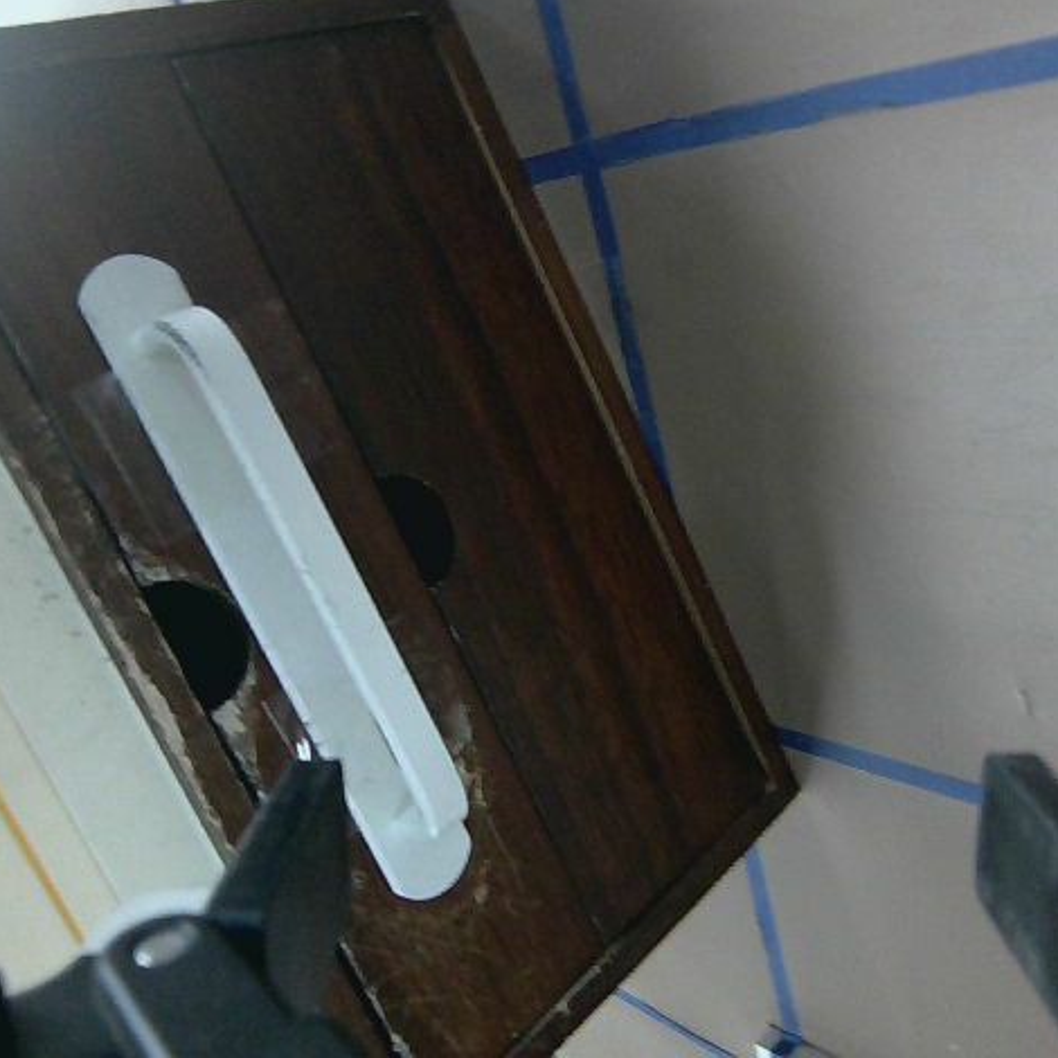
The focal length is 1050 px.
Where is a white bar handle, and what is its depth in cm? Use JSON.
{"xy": [190, 381], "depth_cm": 28.3}
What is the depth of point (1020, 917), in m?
0.130
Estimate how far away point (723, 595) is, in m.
0.418
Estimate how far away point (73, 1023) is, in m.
0.095
